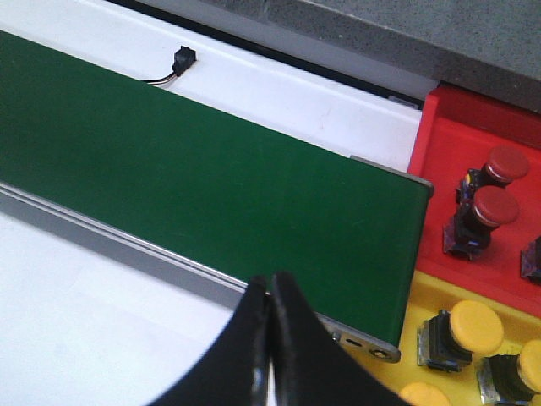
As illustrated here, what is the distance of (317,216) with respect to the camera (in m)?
0.346

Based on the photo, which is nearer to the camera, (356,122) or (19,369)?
(19,369)

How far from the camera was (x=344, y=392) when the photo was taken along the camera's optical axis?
2.51 inches

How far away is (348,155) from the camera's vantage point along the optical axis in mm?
471

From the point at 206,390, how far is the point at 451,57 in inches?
18.31

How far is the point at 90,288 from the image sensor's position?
365 mm

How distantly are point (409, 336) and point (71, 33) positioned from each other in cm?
52.5

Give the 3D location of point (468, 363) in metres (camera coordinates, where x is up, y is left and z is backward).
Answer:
(-0.130, -0.154, -0.321)

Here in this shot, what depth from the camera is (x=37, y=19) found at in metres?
0.544

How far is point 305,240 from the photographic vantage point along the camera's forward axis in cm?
33.4

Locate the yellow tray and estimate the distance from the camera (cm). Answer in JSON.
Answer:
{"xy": [407, 365], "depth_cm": 35.4}

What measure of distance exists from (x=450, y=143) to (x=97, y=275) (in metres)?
0.407

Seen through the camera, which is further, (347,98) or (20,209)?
(347,98)

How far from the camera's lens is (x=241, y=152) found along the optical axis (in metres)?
0.375

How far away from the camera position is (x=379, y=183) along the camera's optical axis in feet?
1.213

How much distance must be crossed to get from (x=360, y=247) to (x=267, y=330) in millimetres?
259

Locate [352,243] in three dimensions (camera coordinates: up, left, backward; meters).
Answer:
(-0.040, -0.068, -0.336)

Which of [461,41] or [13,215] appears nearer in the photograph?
[13,215]

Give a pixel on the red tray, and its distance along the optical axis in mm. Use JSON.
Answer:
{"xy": [456, 170], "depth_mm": 472}
